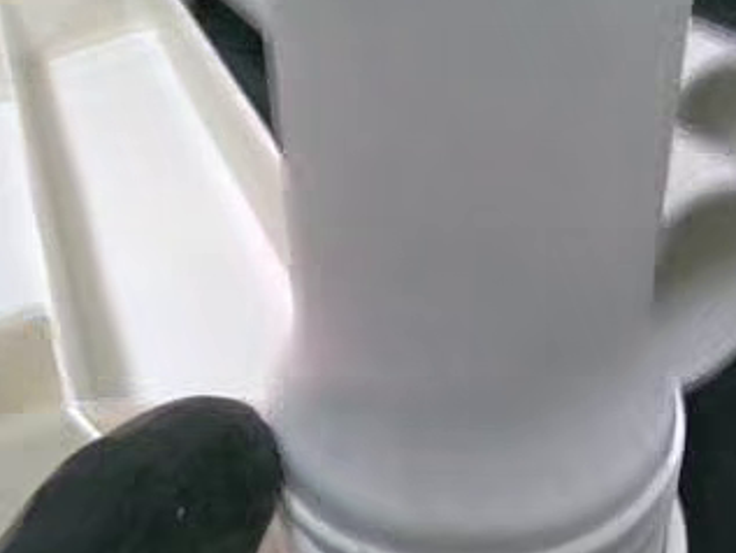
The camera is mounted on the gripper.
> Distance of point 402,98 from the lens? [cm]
From the viewpoint of this photo, point 402,98 is 7.4cm away.
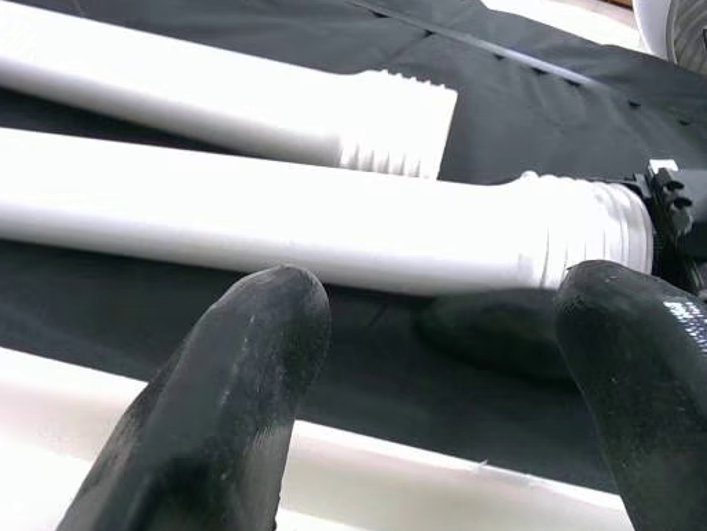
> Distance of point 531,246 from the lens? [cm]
From the viewpoint of this photo, point 531,246 is 16.3cm away.
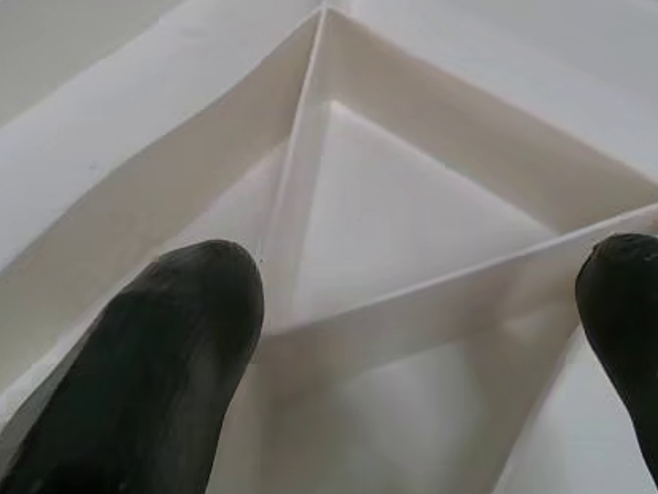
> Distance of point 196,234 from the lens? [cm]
From the viewpoint of this photo, point 196,234 is 15.6cm away.
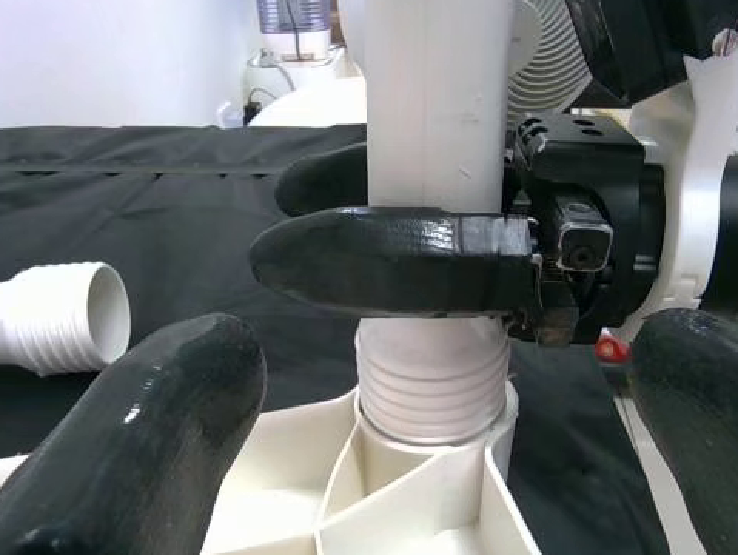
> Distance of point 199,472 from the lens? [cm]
From the viewpoint of this photo, point 199,472 is 7.5cm away.
